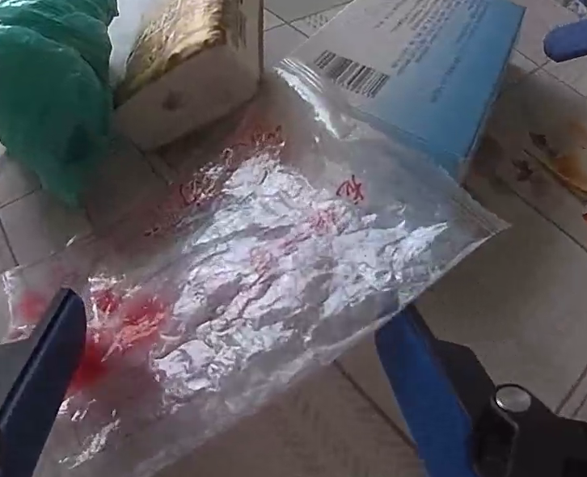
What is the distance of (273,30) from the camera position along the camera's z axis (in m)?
0.234

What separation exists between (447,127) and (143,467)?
0.132 m

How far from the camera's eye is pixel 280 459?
120 mm

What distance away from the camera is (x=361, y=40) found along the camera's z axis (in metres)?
0.179

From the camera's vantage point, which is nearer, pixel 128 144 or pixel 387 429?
pixel 387 429

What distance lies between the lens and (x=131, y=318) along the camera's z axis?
0.127 metres

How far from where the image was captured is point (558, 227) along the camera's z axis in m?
0.173

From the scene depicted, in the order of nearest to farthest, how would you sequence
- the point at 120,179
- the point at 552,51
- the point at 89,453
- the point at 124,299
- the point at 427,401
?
the point at 427,401
the point at 89,453
the point at 124,299
the point at 120,179
the point at 552,51

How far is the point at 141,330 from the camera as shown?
124 mm

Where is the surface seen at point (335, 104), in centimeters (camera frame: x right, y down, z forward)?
(1.4, -4.1, 15.2)

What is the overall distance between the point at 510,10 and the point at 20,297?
0.232 m

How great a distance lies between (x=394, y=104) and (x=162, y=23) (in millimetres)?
88

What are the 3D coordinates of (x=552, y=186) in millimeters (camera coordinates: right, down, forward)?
(108, -18, 186)

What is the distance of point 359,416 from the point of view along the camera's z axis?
12.8 centimetres

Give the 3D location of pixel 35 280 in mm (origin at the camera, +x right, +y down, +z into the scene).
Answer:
(-80, 15, 142)

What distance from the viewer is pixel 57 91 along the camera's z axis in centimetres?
13.8

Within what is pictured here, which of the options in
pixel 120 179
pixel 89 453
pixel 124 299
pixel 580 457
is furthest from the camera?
pixel 120 179

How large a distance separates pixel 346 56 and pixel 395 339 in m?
0.110

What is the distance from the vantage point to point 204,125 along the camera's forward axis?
0.553ft

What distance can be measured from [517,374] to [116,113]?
0.156 m

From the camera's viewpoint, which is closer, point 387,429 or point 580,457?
point 580,457

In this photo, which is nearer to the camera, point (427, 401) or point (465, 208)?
point (427, 401)

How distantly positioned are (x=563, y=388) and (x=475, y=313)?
4.0 centimetres
